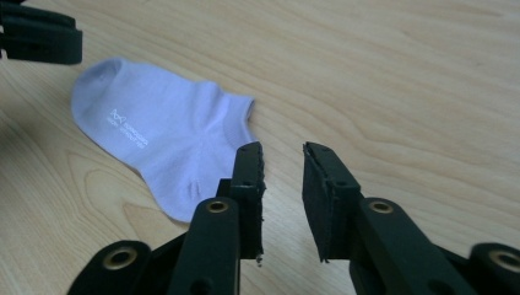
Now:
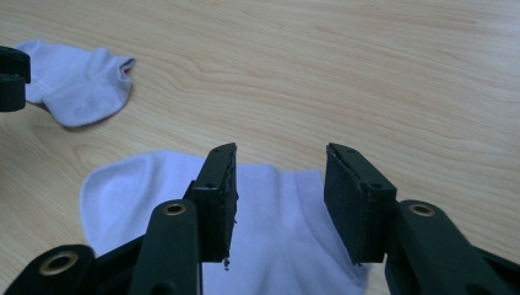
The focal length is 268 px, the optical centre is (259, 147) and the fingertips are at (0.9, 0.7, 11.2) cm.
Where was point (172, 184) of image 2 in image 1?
out of view
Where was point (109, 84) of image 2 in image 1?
[228, 145]
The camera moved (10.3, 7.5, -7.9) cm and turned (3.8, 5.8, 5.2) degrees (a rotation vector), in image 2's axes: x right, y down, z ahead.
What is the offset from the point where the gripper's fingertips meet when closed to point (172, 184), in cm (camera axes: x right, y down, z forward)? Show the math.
In image 1: out of view, so can't triangulate
Depth ≈ 18.1 cm
Right of the camera = (x − centre x) × depth ÷ focal length = (172 − 259) × 18.1 ÷ 268 = -5.9 cm
Down from the camera = (y − centre y) × depth ÷ focal length = (184 − 147) × 18.1 ÷ 268 = 2.5 cm
From the fingertips = (right, down, depth) − fingertips = (-5.9, 2.5, 18.1) − (0.9, 0.7, 11.2) = (-6.8, 1.8, 6.9) cm
Is that point where the fingertips would close? no
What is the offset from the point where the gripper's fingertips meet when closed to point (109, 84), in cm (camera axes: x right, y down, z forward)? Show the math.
In image 1: (228, 145)
Lens distortion: small
Without the rotation = (228, 145) rotated by (-3.8, -5.8, -5.2) degrees = (201, 167)
Parallax in x = 201 − 109 = 92 px
Pixels from centre = 201 − 259 = -58 px
Depth = (focal length × move right − pixels from centre × move ahead) ÷ parallax = (268 × 10.3 − (-58) × (-7.9)) ÷ 92 = (2760.4 − 458.2) ÷ 92 = 2302.2 ÷ 92 = 25.0 cm
Right of the camera = (x − centre x) × depth ÷ focal length = (109 − 259) × 25.0 ÷ 268 = -14.0 cm
Down from the camera = (y − centre y) × depth ÷ focal length = (84 − 147) × 25.0 ÷ 268 = -5.9 cm
From the fingertips = (right, down, depth) − fingertips = (-14.0, -5.9, 25.0) − (0.9, 0.7, 11.2) = (-14.9, -6.6, 13.8) cm
Is that point where the fingertips would close? no
